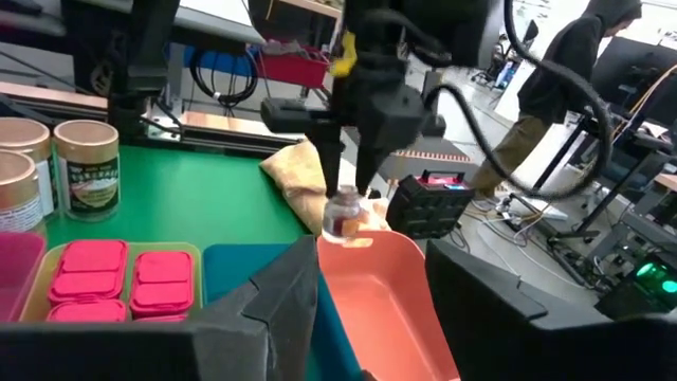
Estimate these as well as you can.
What distance along the pointing axis separates the jaws from the labelled spice jar @ x=86, y=138 (millimetres)? No need to be exact. Leave out the unit.
Answer: 292
Give the lateral move that would center the gripper on the labelled spice jar @ x=86, y=138. (in millimetres) No need to be exact. Leave out the unit. Use signs: + is left.
Answer: 307
